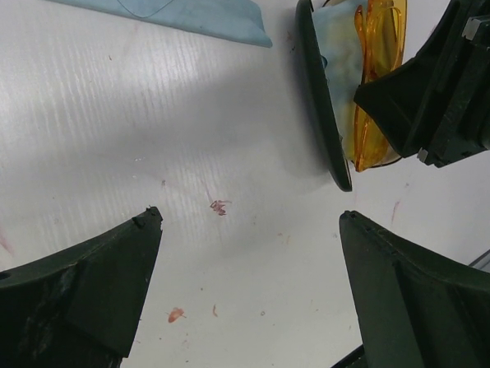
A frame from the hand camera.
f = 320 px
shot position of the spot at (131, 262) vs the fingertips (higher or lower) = Lower.
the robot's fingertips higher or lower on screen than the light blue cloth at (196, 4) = Lower.
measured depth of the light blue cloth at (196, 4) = 8.7 inches.
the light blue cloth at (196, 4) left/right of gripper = Left.
